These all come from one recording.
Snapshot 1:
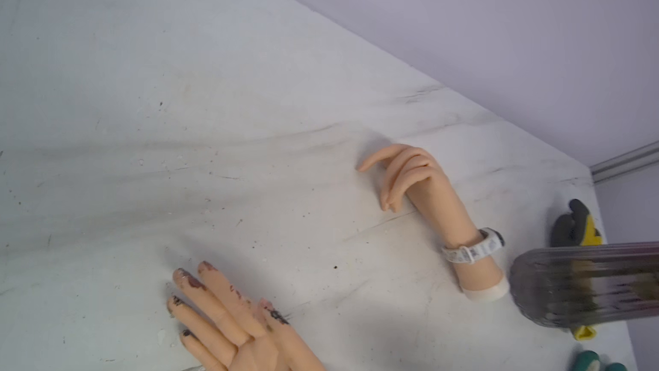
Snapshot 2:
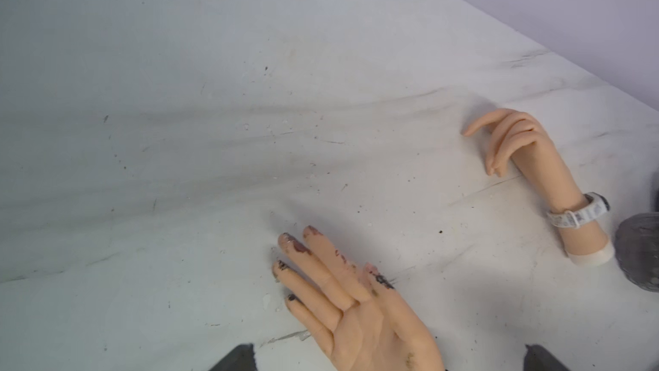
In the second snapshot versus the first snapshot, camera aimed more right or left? left
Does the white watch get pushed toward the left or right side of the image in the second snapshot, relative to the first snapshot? right
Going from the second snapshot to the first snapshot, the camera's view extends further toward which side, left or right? right
